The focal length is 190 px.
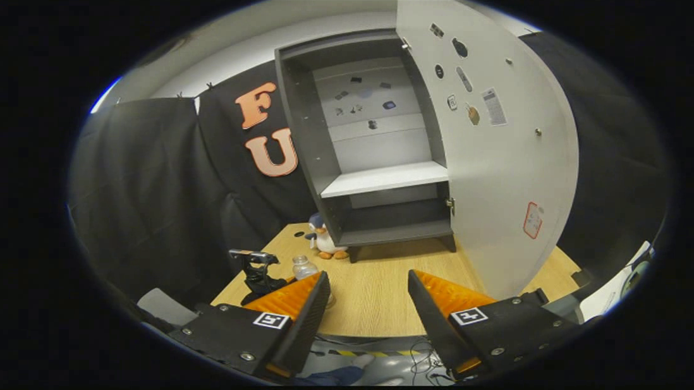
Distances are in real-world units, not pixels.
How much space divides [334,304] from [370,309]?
0.358 feet

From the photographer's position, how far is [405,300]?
41.2 cm

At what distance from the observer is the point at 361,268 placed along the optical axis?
0.585 metres

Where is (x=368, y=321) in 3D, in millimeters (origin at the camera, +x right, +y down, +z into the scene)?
(46, 360, 377)

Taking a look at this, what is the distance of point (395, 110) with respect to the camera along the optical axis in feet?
2.287

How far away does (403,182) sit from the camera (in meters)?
0.520

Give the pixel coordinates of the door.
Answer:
[501, 148]

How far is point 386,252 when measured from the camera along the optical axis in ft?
2.075

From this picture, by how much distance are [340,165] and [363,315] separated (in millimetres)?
655

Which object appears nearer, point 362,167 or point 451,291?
point 451,291

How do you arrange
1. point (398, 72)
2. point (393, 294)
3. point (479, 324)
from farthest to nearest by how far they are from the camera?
1. point (398, 72)
2. point (393, 294)
3. point (479, 324)

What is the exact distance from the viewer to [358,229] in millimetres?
661

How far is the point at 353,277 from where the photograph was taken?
21.66 inches

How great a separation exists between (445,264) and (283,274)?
58.8cm

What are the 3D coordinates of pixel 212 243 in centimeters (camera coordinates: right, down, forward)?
(-76.9, 28.6, 82.5)

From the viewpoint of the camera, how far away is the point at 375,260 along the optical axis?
2.001 feet

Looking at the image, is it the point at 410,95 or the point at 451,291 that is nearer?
the point at 451,291

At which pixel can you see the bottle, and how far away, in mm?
[304, 267], 471 mm

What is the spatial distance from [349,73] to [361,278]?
892mm
